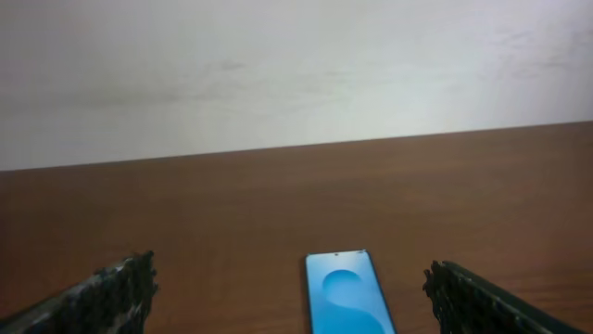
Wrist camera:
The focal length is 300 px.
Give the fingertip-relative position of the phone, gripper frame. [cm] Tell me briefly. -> 5.0 centimeters right, 17.7 centimeters down and 12.8 centimeters forward.
